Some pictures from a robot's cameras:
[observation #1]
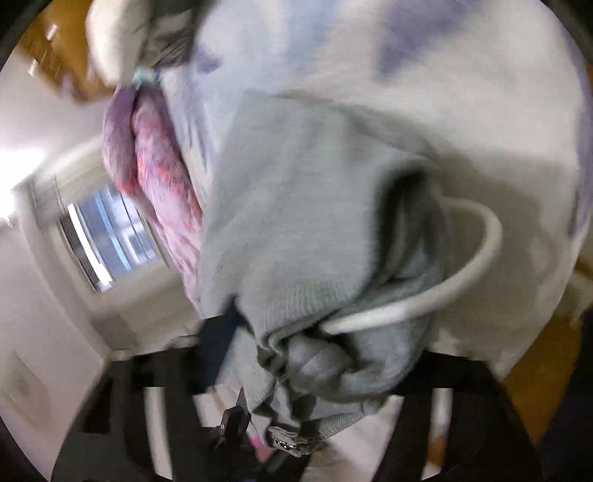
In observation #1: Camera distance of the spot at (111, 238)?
105.7 inches.
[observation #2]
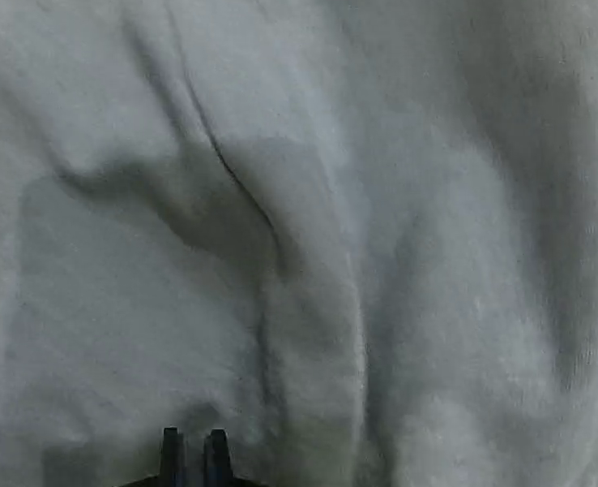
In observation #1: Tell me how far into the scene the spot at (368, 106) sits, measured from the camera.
4.1 inches.
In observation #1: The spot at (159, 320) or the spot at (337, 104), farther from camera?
The spot at (159, 320).
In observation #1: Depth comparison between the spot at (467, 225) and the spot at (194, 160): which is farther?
The spot at (194, 160).
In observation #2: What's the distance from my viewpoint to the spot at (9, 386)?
6.1 inches.
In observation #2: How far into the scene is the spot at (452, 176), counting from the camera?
5.6 inches.
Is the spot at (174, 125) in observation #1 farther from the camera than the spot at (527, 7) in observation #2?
Yep.
